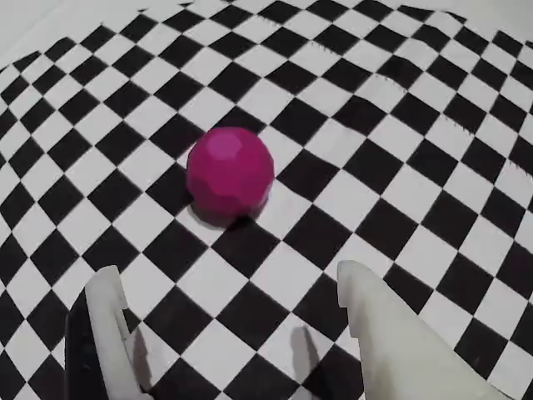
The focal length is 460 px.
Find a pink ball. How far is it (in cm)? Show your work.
Location: (230, 164)
Opposite edges: (230, 127), (230, 216)
Size in pixels = 216 - 127 = 89 px
Physical size ≈ 3.2 cm
Depth = focal length × physical size / size in pixels = 460 × 3.2 / 89 = 16.5 cm
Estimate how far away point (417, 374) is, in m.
0.070
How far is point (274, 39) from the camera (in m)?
0.234
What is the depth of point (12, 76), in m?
0.225
